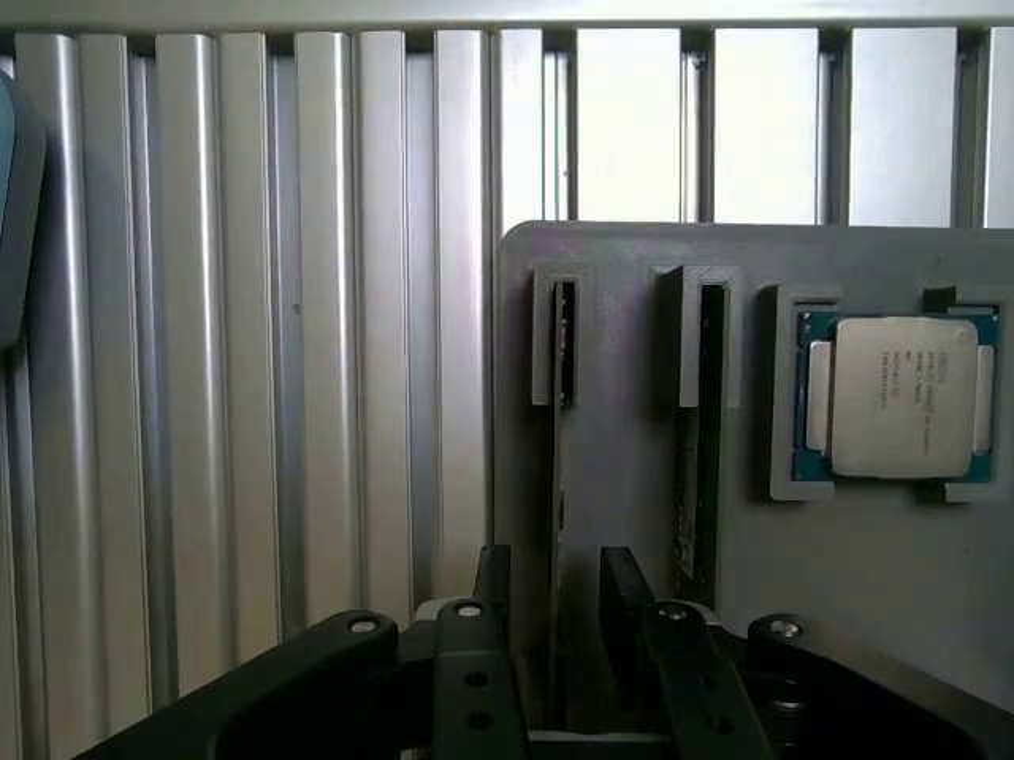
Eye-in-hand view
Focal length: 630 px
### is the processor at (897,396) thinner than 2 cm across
no

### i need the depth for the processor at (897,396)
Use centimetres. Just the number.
16.1

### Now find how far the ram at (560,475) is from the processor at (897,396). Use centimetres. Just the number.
9.0

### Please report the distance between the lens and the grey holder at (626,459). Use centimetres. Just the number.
17.7

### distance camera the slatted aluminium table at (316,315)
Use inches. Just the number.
7.3

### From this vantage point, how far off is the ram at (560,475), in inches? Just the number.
6.5

